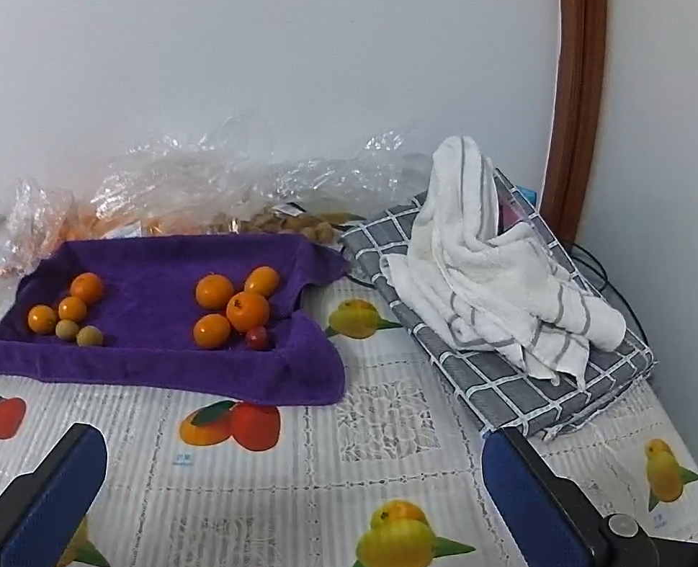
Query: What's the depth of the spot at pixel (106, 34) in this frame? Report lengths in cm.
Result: 47.7cm
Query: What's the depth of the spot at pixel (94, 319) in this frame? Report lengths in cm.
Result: 42.9cm
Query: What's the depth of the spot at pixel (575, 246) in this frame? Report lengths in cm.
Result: 65.7cm
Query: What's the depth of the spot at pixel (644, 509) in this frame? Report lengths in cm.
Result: 26.1cm
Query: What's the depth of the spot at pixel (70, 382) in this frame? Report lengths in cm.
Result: 35.7cm
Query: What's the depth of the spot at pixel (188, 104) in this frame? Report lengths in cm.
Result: 55.3cm
